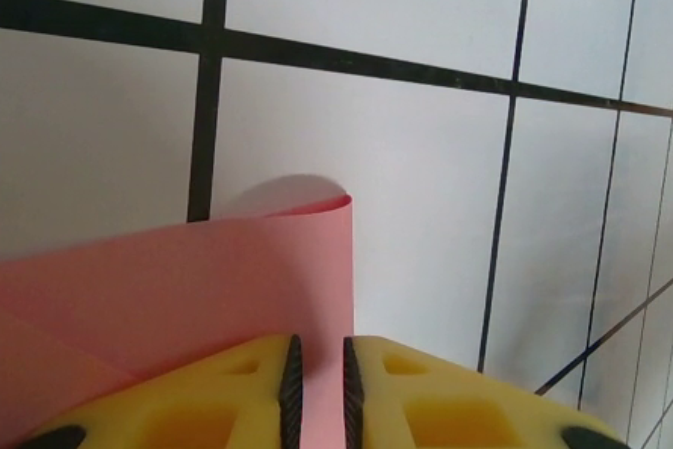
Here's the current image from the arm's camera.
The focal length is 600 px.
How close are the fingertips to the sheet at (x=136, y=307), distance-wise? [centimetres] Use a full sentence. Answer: The sheet at (x=136, y=307) sits 3.2 centimeters from the gripper's fingertips.
